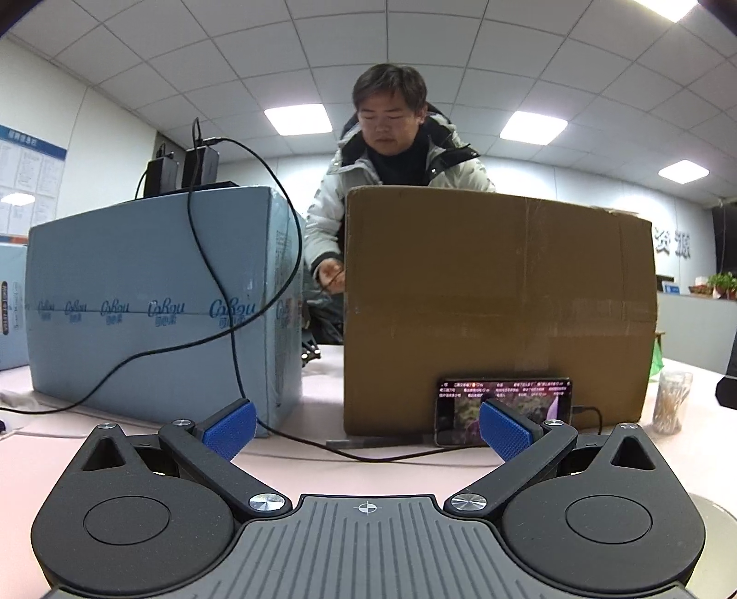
Give the depth of the spot at pixel (482,67) relative to the camera.
A. 4.37 m B. 2.02 m
Answer: B. 2.02 m
Give the depth of the spot at pixel (270,89) relative to the camera.
A. 1.11 m B. 5.18 m C. 2.40 m D. 11.16 m
Answer: C. 2.40 m
Give the depth of the spot at pixel (279,309) relative to the camera.
A. 0.53 m B. 0.38 m
Answer: B. 0.38 m
Give the depth of the spot at pixel (402,84) relative to the camera.
A. 0.66 m B. 0.45 m
Answer: A. 0.66 m
Give the depth of the spot at pixel (473,147) relative to the camera.
A. 3.59 m B. 8.33 m C. 5.47 m D. 12.69 m
Answer: A. 3.59 m
